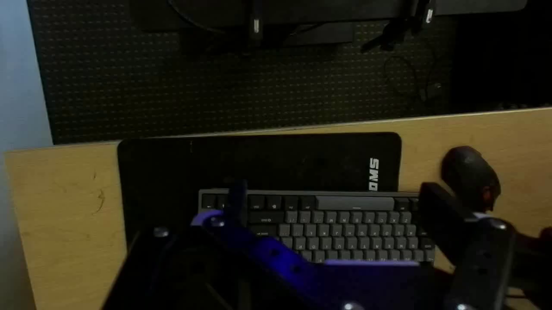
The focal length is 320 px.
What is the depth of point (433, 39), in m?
1.18
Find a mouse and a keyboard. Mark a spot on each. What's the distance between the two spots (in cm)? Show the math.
Mouse: at (470, 177), depth ~ 46.3 cm
Keyboard: at (353, 228), depth ~ 46.9 cm
Offset in the image plane ~ 18.5 cm
Depth offset = 46.9 - 46.3 = 0.6 cm
Distance = sqrt(offset in the image plane**2 + depth offset**2) = sqrt(18.5**2 + 0.6**2) = 18.5 cm
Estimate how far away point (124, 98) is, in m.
1.09
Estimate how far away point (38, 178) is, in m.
0.41
